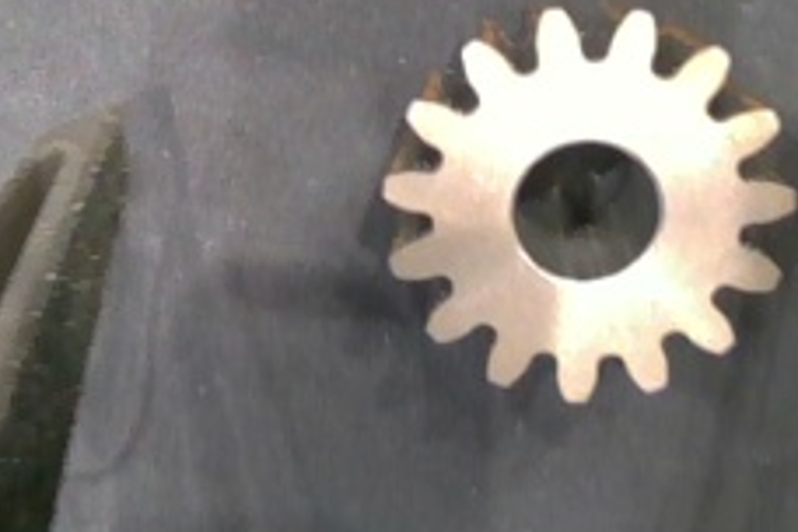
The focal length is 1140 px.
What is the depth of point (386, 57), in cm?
13.9
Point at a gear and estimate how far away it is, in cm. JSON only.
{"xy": [589, 204], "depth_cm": 13.9}
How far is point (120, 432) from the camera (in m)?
0.155
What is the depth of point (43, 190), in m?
0.115
